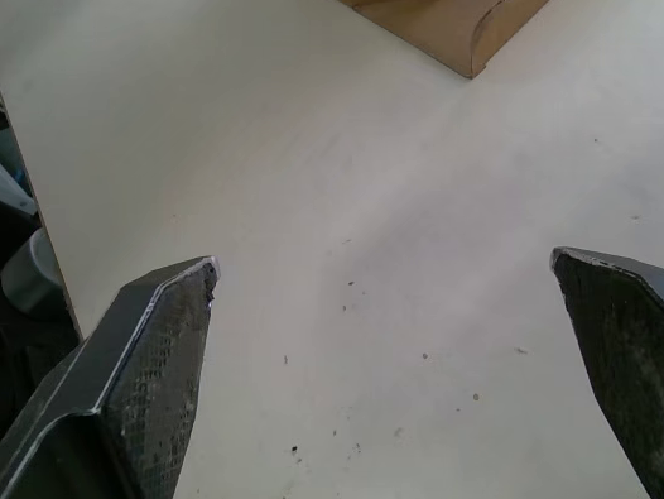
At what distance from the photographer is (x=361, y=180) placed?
0.17 meters

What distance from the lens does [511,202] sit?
0.14m

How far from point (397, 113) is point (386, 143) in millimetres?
13

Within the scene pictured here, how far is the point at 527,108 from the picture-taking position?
0.15 meters

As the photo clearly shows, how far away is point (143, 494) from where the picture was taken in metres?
0.07

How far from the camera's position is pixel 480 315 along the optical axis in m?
0.13

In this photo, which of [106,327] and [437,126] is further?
[437,126]

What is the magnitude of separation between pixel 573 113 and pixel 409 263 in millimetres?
66

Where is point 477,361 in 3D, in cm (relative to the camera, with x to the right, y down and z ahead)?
(3.8, 2.9, 12.6)

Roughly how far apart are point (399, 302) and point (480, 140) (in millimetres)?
57

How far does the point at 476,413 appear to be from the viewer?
0.12 metres

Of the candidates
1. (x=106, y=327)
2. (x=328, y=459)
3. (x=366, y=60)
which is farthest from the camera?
(x=366, y=60)

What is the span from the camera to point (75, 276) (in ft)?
0.68

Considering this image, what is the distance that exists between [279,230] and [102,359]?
4.38 inches

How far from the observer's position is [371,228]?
0.516 feet

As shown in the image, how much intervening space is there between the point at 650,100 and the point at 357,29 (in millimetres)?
111

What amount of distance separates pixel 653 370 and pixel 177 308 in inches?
2.88

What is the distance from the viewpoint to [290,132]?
190 millimetres

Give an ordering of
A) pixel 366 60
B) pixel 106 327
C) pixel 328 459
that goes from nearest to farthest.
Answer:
pixel 106 327, pixel 328 459, pixel 366 60

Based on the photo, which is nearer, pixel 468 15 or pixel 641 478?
pixel 641 478

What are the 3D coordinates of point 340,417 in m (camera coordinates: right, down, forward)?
(0.002, 0.047, 0.138)

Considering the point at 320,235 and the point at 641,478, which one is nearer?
the point at 641,478

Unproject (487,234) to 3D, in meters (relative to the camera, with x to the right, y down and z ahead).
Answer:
(0.044, -0.004, 0.139)
